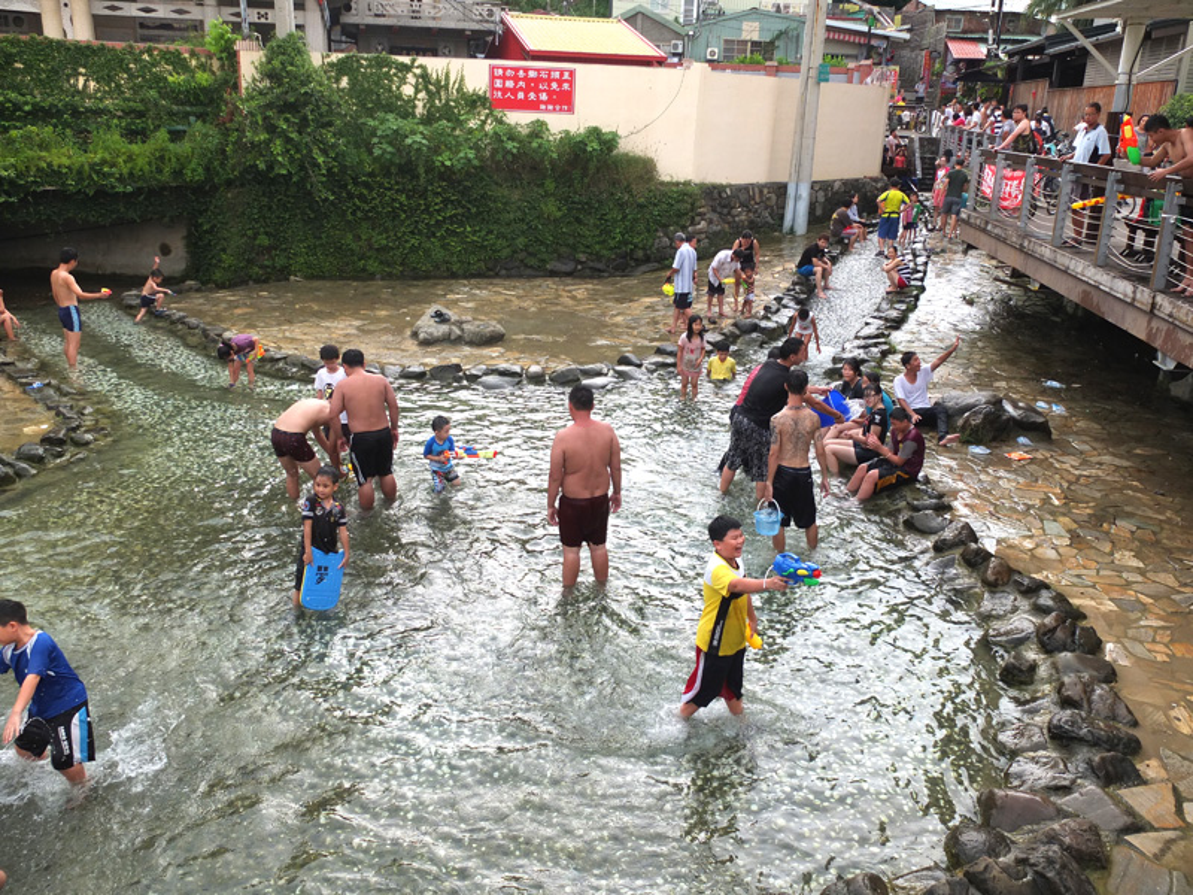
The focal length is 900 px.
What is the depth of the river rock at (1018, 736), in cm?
584.4
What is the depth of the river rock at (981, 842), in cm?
491.4
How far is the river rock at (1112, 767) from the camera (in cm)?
541.0
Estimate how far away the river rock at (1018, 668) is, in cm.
647.7
